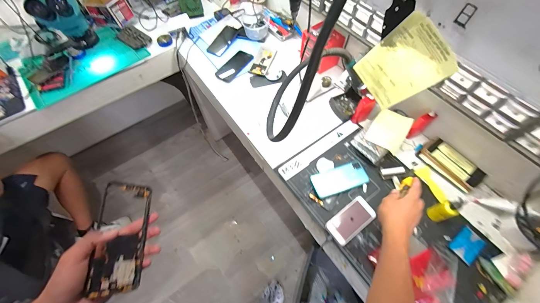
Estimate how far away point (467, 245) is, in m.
0.585
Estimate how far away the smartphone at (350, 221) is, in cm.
62.7
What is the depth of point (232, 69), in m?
0.933
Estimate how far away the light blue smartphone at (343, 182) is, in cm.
68.4
